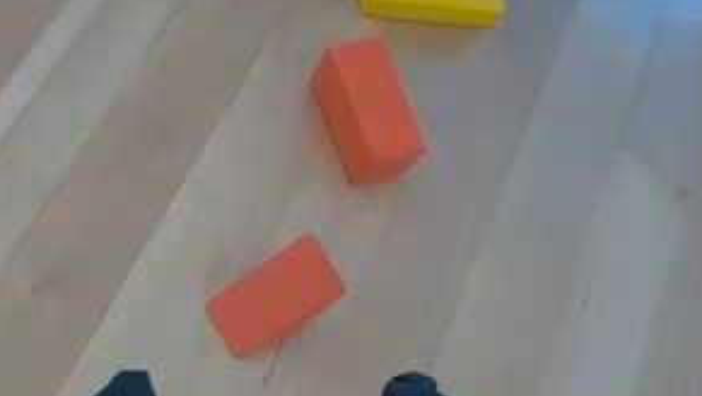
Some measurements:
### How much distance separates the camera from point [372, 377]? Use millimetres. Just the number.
352

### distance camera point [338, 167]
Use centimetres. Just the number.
39.2

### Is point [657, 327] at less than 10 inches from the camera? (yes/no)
no

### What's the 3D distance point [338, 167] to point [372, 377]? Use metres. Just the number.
0.104

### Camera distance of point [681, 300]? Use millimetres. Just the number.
433

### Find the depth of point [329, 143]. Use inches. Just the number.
15.6

